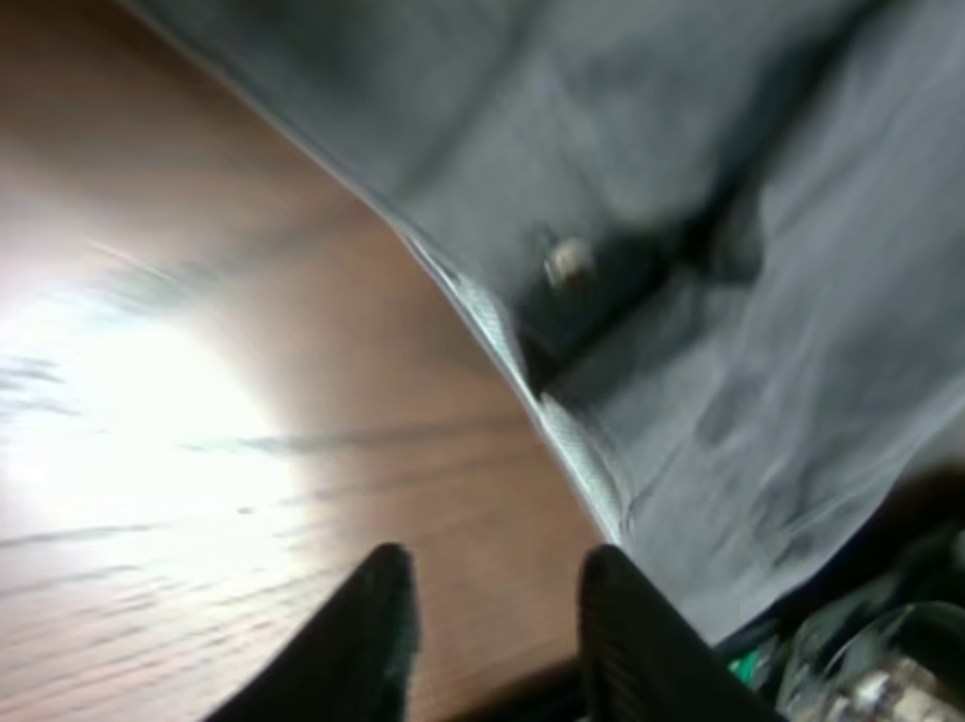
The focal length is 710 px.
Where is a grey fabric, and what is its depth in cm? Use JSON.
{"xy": [519, 81], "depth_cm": 17.3}
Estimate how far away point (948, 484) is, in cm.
39.4
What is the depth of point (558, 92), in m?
0.180
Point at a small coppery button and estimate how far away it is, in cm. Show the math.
Location: (571, 265)
Edge pixels: (546, 276), (593, 253)
Size in the image = sqrt((593 - 546)**2 + (276 - 253)**2) = 52 px
Actual size ~ 1.6 cm
Distance from the camera = focal length * actual size / size in the image = 710 * 1.6 / 52 = 21.8 cm
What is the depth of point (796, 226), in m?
0.237
